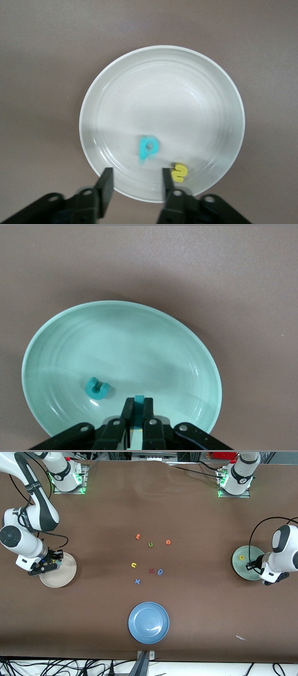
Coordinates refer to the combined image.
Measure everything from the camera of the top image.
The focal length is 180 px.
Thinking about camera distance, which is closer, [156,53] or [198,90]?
[156,53]

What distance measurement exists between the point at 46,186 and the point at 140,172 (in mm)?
140

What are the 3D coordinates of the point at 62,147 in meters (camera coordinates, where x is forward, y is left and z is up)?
(0.246, 0.121, -0.047)

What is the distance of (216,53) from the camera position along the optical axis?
218 mm

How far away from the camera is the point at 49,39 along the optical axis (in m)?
0.213

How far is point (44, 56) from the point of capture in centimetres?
21.7

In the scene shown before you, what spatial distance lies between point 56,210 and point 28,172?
7.74 inches

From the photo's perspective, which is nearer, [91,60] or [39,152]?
[91,60]

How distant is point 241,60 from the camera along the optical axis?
22.0cm

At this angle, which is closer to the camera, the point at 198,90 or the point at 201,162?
the point at 198,90

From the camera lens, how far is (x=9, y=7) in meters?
0.204

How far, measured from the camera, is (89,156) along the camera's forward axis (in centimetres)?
22.5

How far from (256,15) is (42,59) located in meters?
0.258

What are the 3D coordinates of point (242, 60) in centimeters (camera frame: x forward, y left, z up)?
(22.0, -11.3, 6.4)

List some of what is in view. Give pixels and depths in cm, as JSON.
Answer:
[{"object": "beige plate", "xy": [162, 89], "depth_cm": 22.3}]

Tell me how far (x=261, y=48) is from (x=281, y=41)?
0.024 meters

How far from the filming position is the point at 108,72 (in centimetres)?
20.0

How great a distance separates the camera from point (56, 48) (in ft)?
0.706
